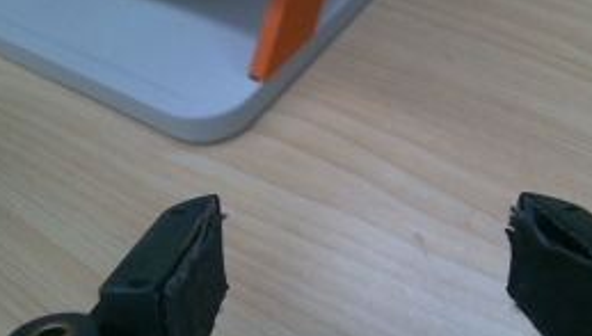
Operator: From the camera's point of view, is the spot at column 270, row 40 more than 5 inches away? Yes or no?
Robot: yes
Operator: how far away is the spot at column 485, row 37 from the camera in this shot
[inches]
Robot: 9.0 inches or so.
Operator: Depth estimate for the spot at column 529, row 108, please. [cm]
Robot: I'd say 19.9 centimetres.
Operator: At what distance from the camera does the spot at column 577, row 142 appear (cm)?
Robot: Looks like 18.7 centimetres.
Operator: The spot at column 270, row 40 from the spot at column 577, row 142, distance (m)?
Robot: Around 0.124 metres.
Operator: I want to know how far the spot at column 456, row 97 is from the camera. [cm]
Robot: Approximately 20.5 centimetres.
